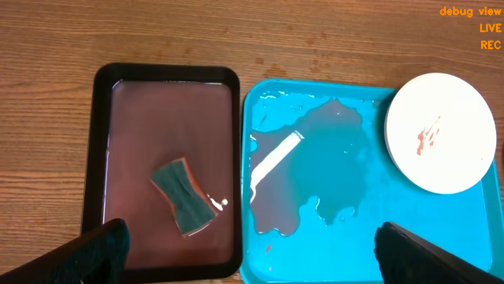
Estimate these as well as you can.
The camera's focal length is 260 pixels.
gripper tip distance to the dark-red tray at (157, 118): 30.2 centimeters.
